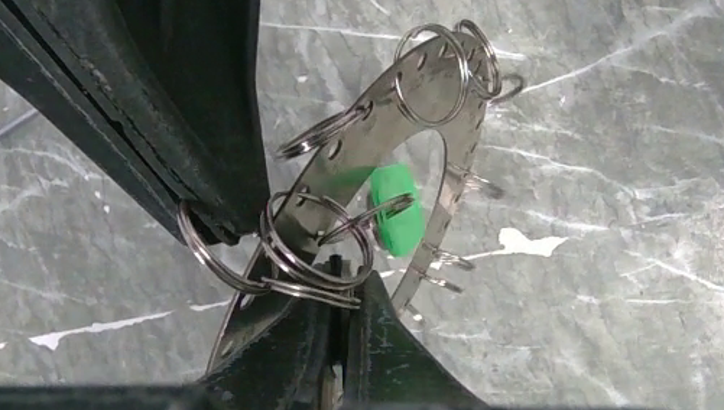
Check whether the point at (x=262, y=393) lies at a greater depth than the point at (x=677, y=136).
No
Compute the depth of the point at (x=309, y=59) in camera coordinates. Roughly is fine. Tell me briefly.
Close to 35 centimetres.
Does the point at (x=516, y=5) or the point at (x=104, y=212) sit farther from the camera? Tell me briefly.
The point at (x=104, y=212) is farther.
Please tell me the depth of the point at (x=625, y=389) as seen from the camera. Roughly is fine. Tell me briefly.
Roughly 31 centimetres.
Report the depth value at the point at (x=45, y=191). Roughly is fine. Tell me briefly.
39 centimetres or so.
